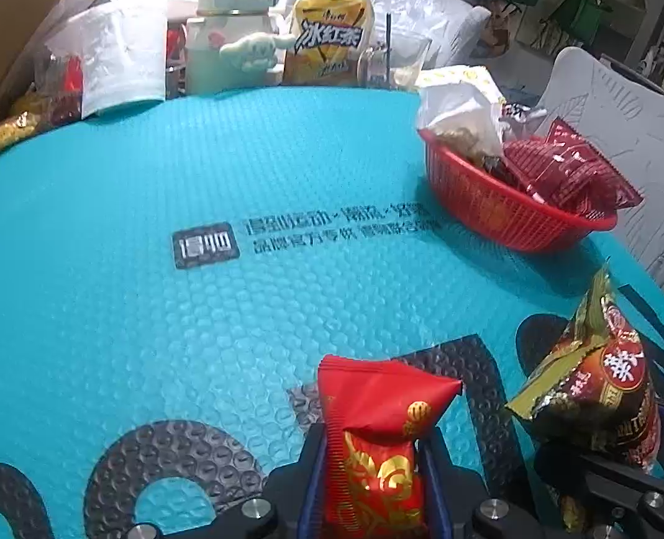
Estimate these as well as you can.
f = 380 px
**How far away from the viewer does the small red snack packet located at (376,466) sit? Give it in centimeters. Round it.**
9 centimeters or so.

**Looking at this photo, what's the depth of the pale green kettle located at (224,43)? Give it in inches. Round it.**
It's roughly 13 inches from the lens.

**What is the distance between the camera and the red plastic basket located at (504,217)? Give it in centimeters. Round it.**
Close to 23 centimeters.

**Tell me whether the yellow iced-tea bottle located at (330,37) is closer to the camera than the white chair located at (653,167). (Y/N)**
Y

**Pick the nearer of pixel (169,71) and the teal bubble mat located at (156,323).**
The teal bubble mat located at (156,323), I think.

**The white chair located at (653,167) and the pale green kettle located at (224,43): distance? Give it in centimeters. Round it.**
I get 67 centimeters.

